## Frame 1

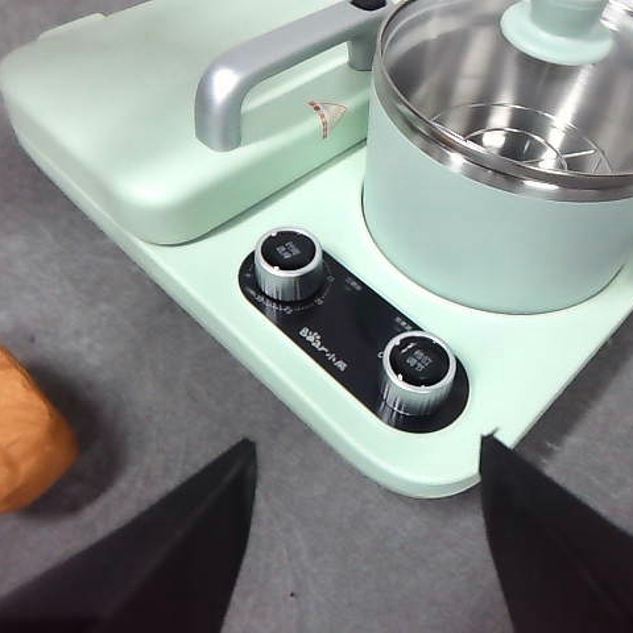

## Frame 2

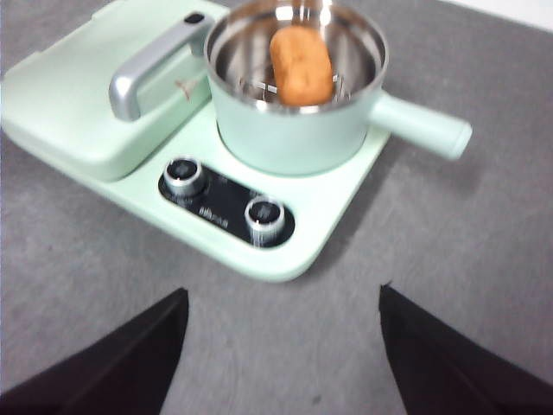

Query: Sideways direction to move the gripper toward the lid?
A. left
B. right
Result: A. left
